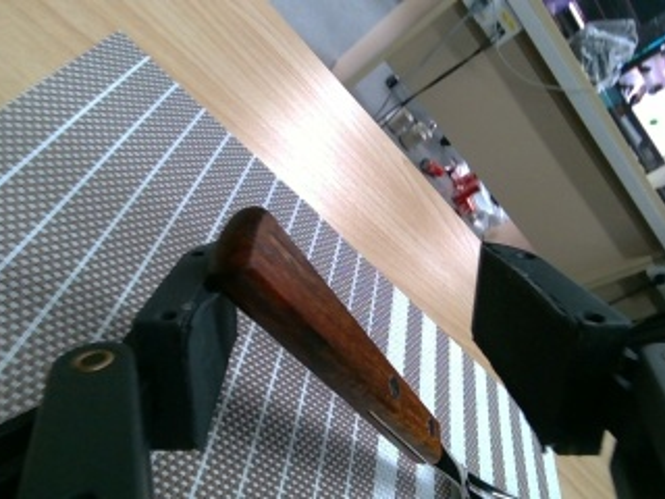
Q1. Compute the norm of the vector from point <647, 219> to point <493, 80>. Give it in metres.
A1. 0.67 metres.

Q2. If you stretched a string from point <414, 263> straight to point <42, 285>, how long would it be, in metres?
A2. 0.18 metres.

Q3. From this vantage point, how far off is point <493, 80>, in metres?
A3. 1.35 metres.

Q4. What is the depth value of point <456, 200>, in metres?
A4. 2.30 metres.

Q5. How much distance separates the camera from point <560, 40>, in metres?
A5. 1.24 metres.

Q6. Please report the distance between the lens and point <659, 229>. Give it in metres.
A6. 1.46 metres.

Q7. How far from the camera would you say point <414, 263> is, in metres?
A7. 0.24 metres.

